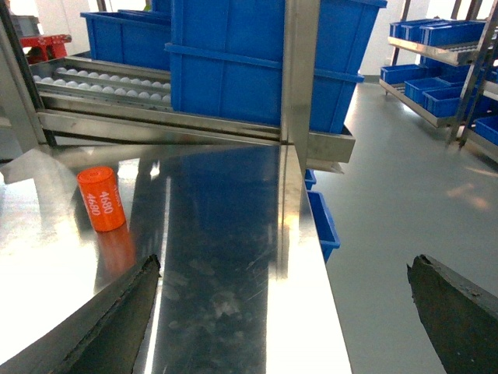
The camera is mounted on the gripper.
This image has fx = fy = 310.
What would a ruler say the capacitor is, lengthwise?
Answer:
Around 0.094 m.
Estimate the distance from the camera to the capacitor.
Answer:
Around 0.420 m.
